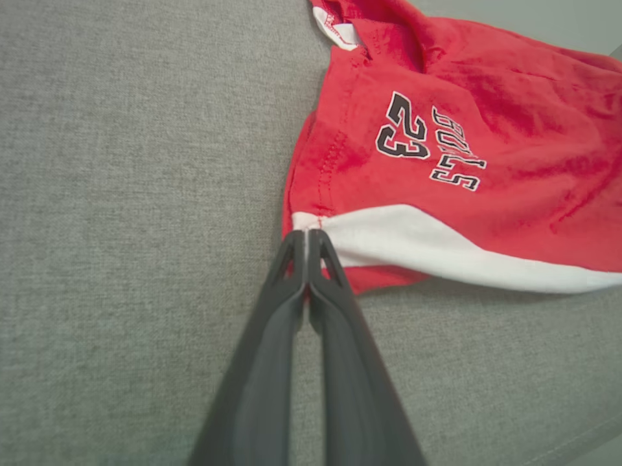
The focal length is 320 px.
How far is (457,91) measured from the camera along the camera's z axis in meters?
0.195

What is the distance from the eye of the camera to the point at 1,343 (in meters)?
0.087

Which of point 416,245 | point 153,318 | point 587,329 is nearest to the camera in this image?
point 153,318

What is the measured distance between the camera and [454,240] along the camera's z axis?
15.5 centimetres

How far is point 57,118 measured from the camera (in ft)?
0.382

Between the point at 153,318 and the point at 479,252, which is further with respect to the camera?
the point at 479,252

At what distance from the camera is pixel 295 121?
162 mm

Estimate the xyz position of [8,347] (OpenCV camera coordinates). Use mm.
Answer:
(-90, 35, 88)

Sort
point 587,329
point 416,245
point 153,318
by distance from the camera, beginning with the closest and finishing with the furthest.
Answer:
point 153,318, point 416,245, point 587,329

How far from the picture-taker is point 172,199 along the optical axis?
0.399ft

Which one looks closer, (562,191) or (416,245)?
(416,245)

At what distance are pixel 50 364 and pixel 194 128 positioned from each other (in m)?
0.103

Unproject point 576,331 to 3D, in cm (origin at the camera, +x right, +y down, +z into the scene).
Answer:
(15.3, 5.6, 18.4)

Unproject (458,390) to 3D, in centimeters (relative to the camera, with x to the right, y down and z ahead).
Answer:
(6.5, 6.9, 14.1)

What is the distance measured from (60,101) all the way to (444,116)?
194mm

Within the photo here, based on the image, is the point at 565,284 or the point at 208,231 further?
the point at 565,284

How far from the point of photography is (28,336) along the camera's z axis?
0.090m

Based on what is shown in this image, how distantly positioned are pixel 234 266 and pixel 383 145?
3.89 inches

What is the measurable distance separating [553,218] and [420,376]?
131 mm

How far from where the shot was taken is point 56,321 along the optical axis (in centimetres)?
9.4

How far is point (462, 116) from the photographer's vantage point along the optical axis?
19.4 centimetres

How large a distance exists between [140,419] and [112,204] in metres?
0.074

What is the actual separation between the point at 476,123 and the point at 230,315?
18.5 cm
